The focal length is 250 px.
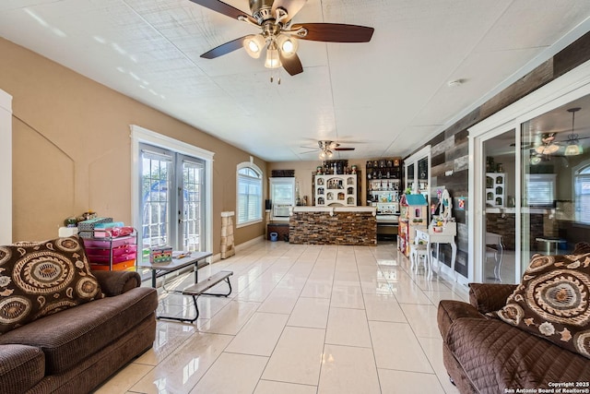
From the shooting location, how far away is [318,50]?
7.34 feet

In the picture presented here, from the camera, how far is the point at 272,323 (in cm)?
266

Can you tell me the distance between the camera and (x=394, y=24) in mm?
1897

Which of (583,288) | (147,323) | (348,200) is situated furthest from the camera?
(348,200)

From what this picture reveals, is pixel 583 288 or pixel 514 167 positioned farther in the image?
pixel 514 167

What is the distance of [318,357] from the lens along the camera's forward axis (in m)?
2.08

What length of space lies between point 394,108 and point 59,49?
12.4ft

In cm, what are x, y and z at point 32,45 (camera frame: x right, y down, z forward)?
(-223, -128, 216)

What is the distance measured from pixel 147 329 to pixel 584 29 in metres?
4.16

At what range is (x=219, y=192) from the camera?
5.60 meters

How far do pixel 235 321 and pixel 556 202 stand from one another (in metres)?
3.27

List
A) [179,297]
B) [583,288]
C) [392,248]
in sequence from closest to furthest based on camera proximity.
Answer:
[583,288] < [179,297] < [392,248]

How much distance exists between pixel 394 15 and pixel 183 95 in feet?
8.23

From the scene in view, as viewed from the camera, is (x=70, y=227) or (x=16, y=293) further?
(x=70, y=227)

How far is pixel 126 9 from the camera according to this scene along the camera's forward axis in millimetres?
1769

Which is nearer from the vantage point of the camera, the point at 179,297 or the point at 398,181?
the point at 179,297

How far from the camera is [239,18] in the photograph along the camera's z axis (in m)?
1.57

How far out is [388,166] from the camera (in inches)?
314

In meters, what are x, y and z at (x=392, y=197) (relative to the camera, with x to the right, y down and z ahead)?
(3.06, 0.03, 8.00)

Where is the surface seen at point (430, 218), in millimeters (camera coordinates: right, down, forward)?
(2786, 437, 5250)

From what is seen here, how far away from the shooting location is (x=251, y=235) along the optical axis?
292 inches

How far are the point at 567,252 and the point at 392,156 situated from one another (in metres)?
5.92

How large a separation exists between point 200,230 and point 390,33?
4512 mm
